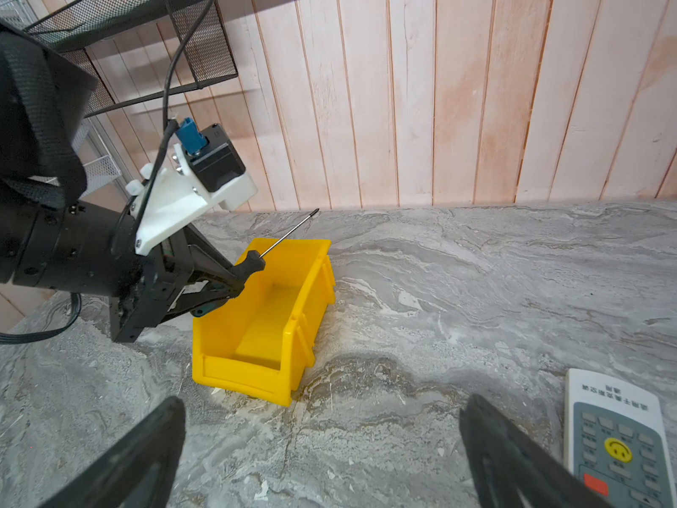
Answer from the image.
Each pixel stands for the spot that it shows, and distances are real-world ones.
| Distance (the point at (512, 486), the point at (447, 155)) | 50.9 centimetres |
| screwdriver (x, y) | (251, 265) |
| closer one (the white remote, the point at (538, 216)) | the white remote |
